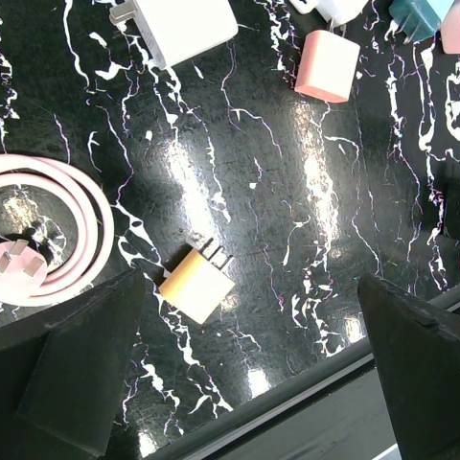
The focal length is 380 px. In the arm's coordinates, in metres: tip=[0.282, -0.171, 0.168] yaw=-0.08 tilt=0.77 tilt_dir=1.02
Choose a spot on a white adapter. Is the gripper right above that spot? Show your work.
White adapter: pixel (177, 29)
Spot straight below the gripper: (174, 220)
Gap right in the picture ≈ -0.001 m
Gap up in the picture ≈ 0.128 m
Picture right, in the arm's axes = (cos(yaw), sin(yaw)) = (cos(-0.08), sin(-0.08)) = (0.997, -0.080)
Picture up, in the arm's axes = (-sin(yaw), cos(yaw)) = (0.080, 0.997)
Move = gap right · picture right + gap up · picture up = -0.001 · (0.997, -0.080) + 0.128 · (0.080, 0.997) = (0.009, 0.128) m
New position = tip + move = (0.282, -0.171) + (0.009, 0.128) = (0.291, -0.043) m
Length of the move = √(0.009² + 0.128²) = 0.128 m
Lined up (within 0.02 m)? 0.128 ≥ 0.02, so no
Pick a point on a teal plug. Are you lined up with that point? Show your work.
Teal plug: pixel (419, 18)
Spot straight below the gripper: (174, 220)
Gap right in the picture ≈ 0.203 m
Gap up in the picture ≈ 0.166 m
Picture right, in the arm's axes = (cos(yaw), sin(yaw)) = (cos(-0.08), sin(-0.08)) = (0.997, -0.080)
Picture up, in the arm's axes = (-sin(yaw), cos(yaw)) = (0.080, 0.997)
Move = gap right · picture right + gap up · picture up = 0.203 · (0.997, -0.080) + 0.166 · (0.080, 0.997) = (0.216, 0.149) m
New position = tip + move = (0.282, -0.171) + (0.216, 0.149) = (0.498, -0.022) m
Length of the move = √(0.216² + 0.149²) = 0.262 m
Lined up (within 0.02 m)? 0.262 ≥ 0.02, so no
